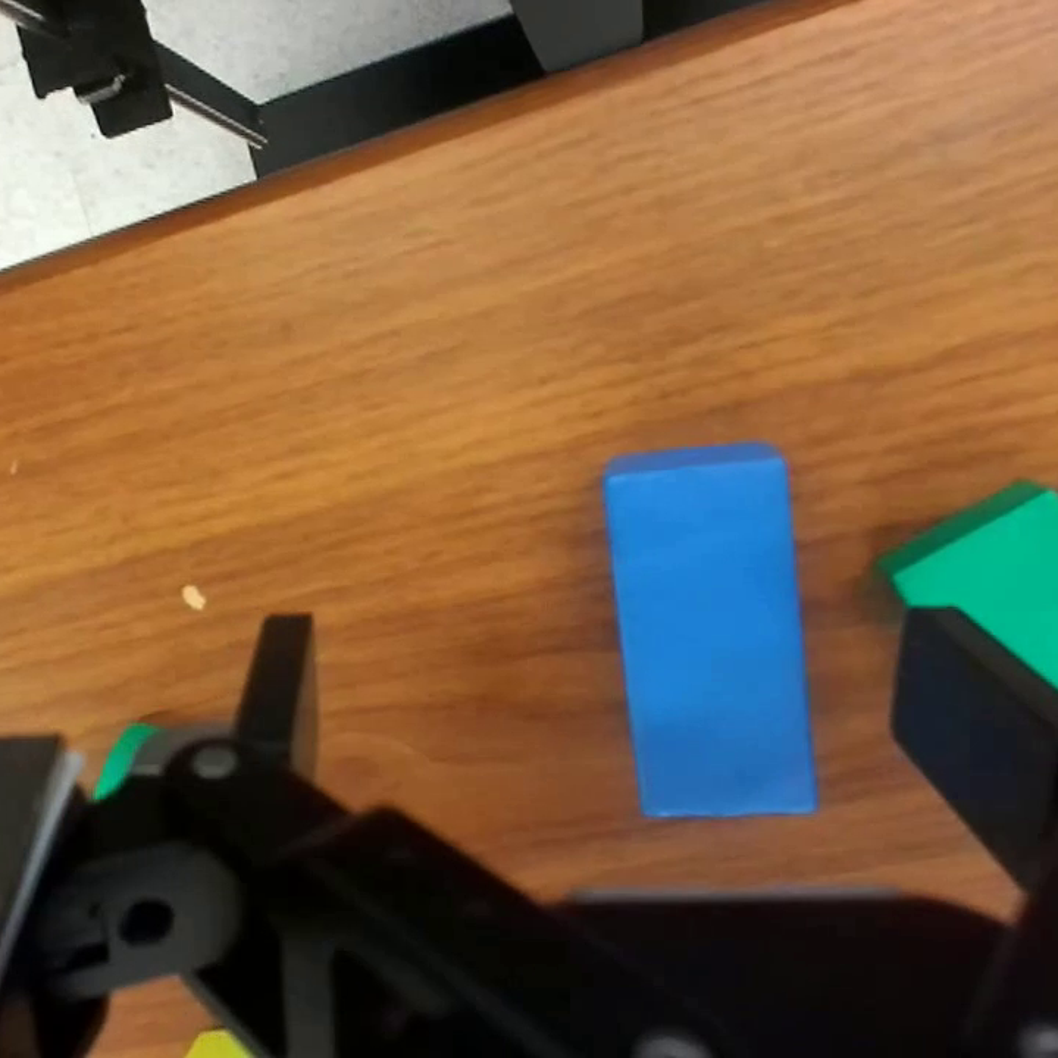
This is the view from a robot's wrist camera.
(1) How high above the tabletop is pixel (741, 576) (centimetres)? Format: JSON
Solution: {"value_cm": 4}
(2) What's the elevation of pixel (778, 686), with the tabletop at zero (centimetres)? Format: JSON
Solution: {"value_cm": 4}
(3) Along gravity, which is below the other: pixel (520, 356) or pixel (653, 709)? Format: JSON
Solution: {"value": "pixel (520, 356)"}
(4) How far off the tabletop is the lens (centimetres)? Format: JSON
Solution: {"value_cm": 21}
